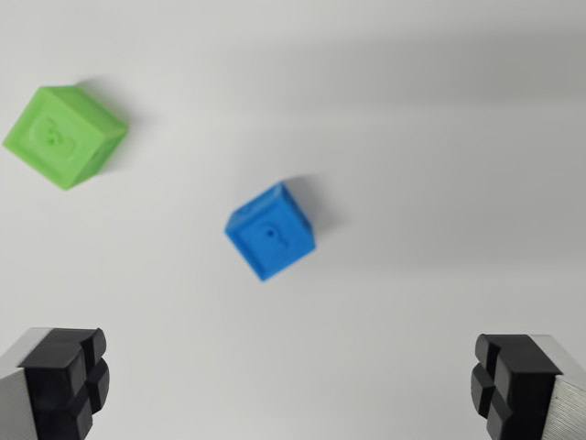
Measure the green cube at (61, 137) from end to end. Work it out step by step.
Real span ≈ 7.1 cm
Endpoints: (37, 170), (92, 98)
Span in pixels = √((92 − 37)² + (170 − 98)²) = 91 px
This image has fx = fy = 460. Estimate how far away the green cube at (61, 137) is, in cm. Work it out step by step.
Distance = focal length × real span ÷ span in pixels = 460 × 7.1 ÷ 91 = 35.9 cm
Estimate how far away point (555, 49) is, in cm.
37.3
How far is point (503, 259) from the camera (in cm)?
42.5
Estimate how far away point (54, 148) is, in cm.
34.7
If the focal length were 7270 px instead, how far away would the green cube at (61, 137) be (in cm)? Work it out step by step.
Distance = focal length × real span ÷ span in pixels = 7270 × 7.1 ÷ 91 = 567.2 cm
